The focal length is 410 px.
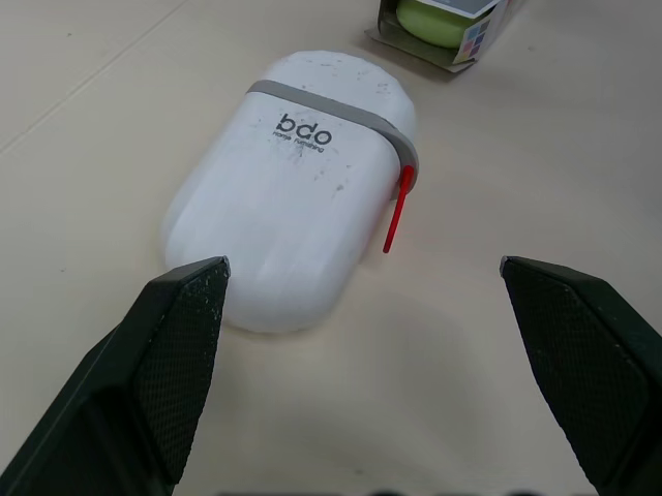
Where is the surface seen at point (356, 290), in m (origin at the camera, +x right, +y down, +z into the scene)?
(0.009, 0.015, 0.141)

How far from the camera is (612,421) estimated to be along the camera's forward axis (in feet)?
0.209

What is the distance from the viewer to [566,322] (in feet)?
0.246

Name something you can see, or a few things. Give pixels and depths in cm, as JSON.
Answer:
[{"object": "pale green soap", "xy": [440, 19], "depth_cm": 18.5}]

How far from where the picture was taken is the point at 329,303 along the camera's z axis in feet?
0.404

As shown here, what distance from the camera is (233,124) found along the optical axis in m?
0.143

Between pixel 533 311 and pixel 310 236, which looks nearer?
pixel 533 311

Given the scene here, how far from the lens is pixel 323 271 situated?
4.69 inches

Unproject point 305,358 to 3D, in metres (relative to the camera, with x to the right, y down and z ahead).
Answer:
(-0.008, 0.035, 0.127)

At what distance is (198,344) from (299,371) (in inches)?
1.97

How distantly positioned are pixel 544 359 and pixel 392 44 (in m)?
0.178

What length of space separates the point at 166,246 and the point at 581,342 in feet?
0.355

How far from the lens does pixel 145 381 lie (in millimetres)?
61

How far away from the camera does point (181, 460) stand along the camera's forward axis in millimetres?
71

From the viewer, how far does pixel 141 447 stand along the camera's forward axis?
0.062 metres

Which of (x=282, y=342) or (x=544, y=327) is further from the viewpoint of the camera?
(x=282, y=342)

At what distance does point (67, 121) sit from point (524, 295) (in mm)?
211

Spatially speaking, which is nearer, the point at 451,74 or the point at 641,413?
the point at 641,413
